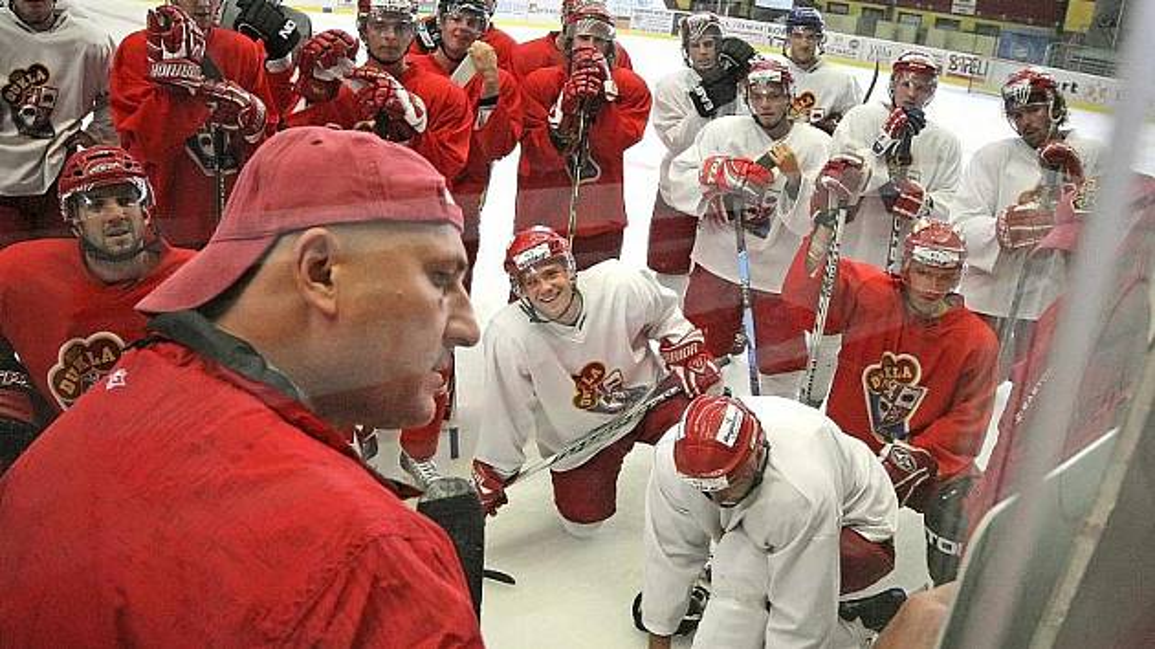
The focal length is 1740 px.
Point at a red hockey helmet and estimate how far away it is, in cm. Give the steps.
Location: (101, 176)
Endpoints: (57, 184), (147, 175)
Size in pixels = sqrt((147 - 57)**2 + (184 - 175)**2) = 90 px
Physical size ~ 25.0 cm
Distance from the camera = focal length * physical size / size in pixels = 1740 * 25.0 / 90 = 483.3 cm
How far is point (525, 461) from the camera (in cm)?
630.8
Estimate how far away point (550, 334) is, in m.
6.228
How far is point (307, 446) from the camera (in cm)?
290.5
